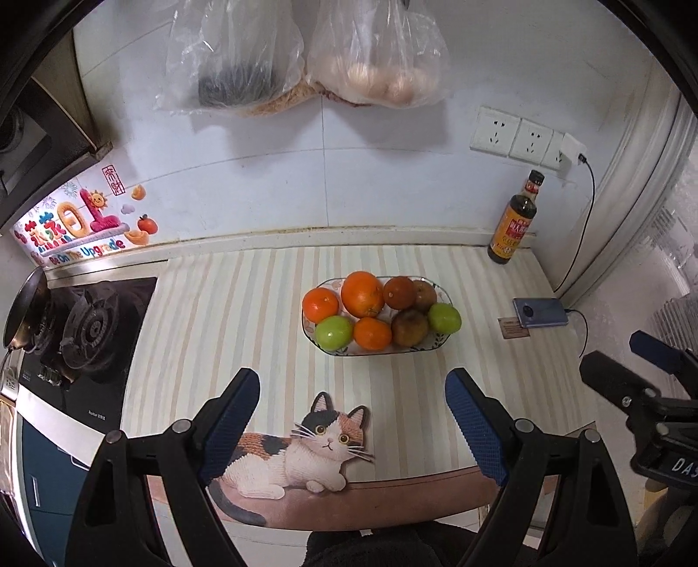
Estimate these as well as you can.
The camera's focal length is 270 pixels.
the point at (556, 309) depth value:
0.501 m
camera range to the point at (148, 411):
0.367 m
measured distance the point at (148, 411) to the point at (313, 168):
0.554 m
